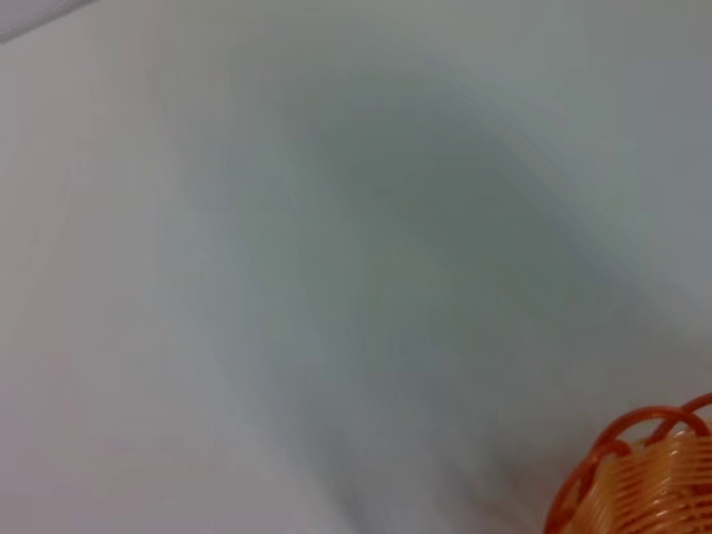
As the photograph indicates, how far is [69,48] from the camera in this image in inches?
13.55

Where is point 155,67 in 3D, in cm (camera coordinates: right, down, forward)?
(-9.6, -10.1, 34.0)

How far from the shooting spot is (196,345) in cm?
28.2

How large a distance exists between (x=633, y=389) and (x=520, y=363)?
46 millimetres

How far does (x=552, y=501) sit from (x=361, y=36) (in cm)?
23.4

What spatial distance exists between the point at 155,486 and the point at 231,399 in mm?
42

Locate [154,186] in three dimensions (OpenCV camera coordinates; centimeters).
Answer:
(-9.0, -3.8, 31.3)

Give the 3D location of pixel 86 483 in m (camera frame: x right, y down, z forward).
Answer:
(-0.099, 0.081, 0.259)

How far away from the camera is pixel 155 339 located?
283 millimetres

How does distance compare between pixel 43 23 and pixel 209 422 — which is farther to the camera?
pixel 43 23

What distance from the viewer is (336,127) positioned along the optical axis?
322 millimetres

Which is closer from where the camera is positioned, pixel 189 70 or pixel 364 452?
pixel 364 452

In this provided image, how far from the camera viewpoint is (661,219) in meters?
0.312

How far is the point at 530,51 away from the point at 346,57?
0.093 metres

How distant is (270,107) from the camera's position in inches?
12.92

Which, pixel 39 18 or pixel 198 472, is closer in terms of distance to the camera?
pixel 198 472

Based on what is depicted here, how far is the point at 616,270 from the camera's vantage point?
30.0cm

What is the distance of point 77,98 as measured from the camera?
0.332 metres

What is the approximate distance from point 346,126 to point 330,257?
68 millimetres

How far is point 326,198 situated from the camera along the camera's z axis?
0.307 metres

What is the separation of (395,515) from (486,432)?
0.048 m
